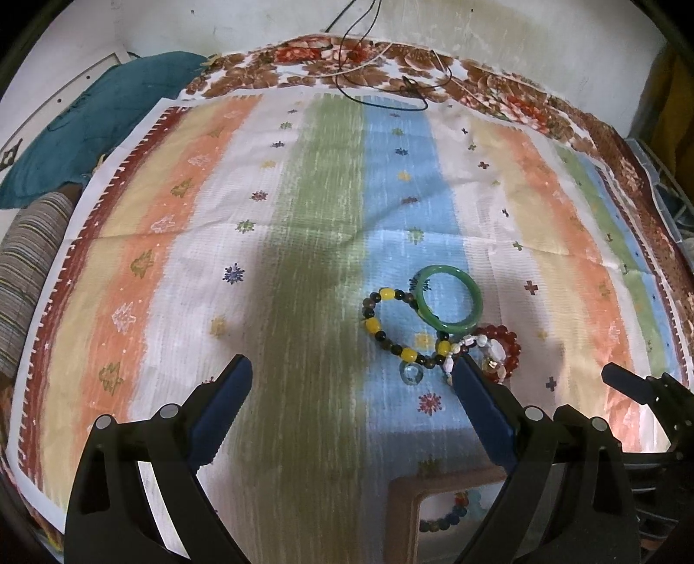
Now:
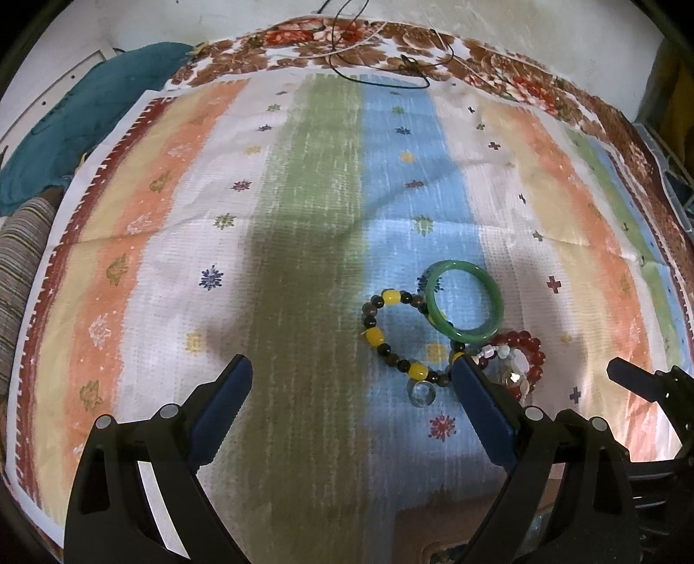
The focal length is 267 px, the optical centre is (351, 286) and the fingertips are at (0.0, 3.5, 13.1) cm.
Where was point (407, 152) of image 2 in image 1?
[404, 171]
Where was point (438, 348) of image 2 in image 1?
[426, 337]
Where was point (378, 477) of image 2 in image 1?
[374, 445]
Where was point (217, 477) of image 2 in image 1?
[234, 443]
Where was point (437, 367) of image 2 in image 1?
[425, 352]
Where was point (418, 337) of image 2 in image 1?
[409, 327]
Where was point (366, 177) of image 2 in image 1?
[367, 193]
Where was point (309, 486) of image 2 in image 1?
[315, 450]
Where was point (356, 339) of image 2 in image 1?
[357, 327]
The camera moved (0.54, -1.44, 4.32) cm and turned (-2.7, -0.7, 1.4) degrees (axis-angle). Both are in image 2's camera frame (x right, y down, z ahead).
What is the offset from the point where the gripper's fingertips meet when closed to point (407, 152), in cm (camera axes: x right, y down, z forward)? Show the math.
In image 1: (404, 171)
Lens distortion: too large to triangulate
Depth: about 29.6 cm
Right of the camera: about 7.0 cm
Down from the camera: about -16.6 cm
From the fingertips = (right, down, depth) - fingertips = (7.0, -16.6, 29.6) - (0.0, 3.5, 13.1) = (7.0, -20.1, 16.5) cm
Would closing now pinch that exact spot? no
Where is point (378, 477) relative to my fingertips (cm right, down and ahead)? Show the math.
In image 1: (374, 445)
Lens distortion: too large to triangulate
Depth: about 14.9 cm
Right of the camera: about 1.8 cm
Down from the camera: about 13.1 cm
From the fingertips = (right, down, depth) - fingertips = (1.8, 13.1, 14.9) - (0.0, 3.5, 13.1) = (1.8, 9.6, 1.8) cm
Would closing now pinch that exact spot? no
